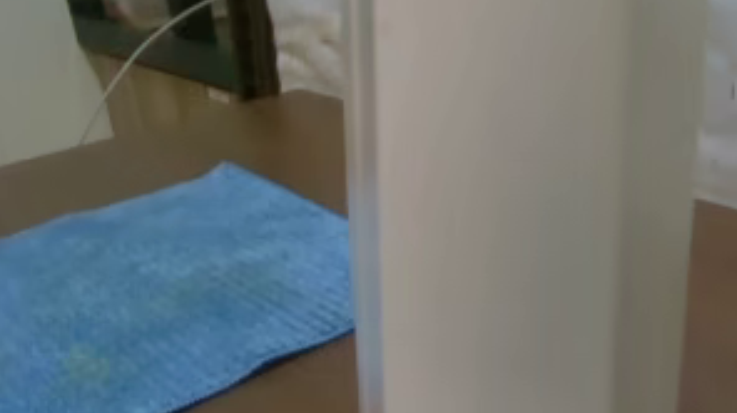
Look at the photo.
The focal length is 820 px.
In terms of distance to the camera, which is greater: the surface at (x=185, y=312) or the surface at (x=16, y=195)?
a: the surface at (x=16, y=195) b: the surface at (x=185, y=312)
a: the surface at (x=16, y=195)
In terms of distance to the camera, which is greater: the surface at (x=312, y=274) or the surface at (x=163, y=227)?
a: the surface at (x=312, y=274) b: the surface at (x=163, y=227)
b: the surface at (x=163, y=227)
In terms of distance to the camera, which is greater: the surface at (x=723, y=401) or the surface at (x=339, y=302)?
a: the surface at (x=723, y=401) b: the surface at (x=339, y=302)
b: the surface at (x=339, y=302)
What is the distance between the camera and the surface at (x=260, y=11)?
a: 66.4cm b: 99.6cm
b: 99.6cm
The surface at (x=185, y=312) to the surface at (x=260, y=11), how far?
a: 58.4cm b: 28.2cm c: 251.8cm d: 121.3cm
a: 58.4cm
